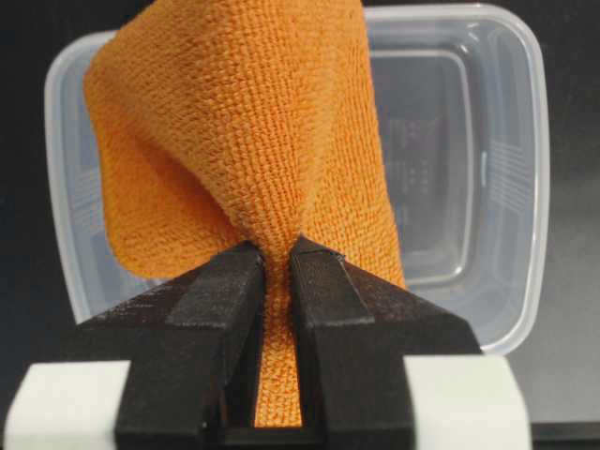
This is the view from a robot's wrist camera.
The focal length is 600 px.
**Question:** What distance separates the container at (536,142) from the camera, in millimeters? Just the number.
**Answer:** 237

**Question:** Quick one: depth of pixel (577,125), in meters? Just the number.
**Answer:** 0.302

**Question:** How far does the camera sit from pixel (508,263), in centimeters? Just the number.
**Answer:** 28.3

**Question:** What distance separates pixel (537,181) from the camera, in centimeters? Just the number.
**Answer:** 24.1

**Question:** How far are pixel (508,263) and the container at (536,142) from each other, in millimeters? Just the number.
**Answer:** 69

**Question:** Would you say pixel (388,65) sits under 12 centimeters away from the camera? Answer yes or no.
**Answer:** No

